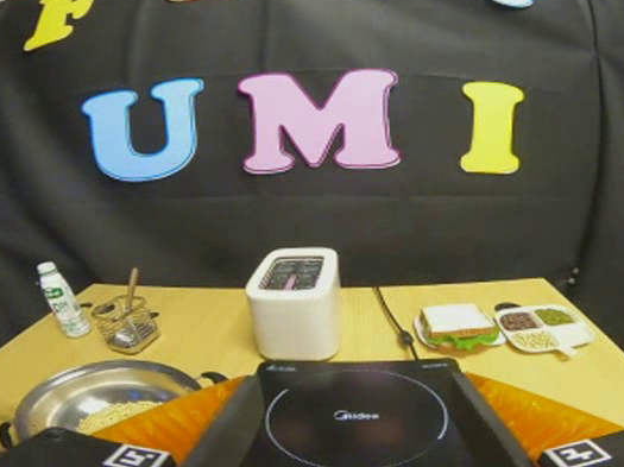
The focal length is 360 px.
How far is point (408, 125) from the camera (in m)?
0.728
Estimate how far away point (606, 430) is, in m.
0.075
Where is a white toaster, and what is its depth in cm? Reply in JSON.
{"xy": [296, 281], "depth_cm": 50.3}
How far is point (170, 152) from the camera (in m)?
0.747
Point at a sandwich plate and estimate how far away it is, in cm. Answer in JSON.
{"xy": [497, 340], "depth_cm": 53.1}
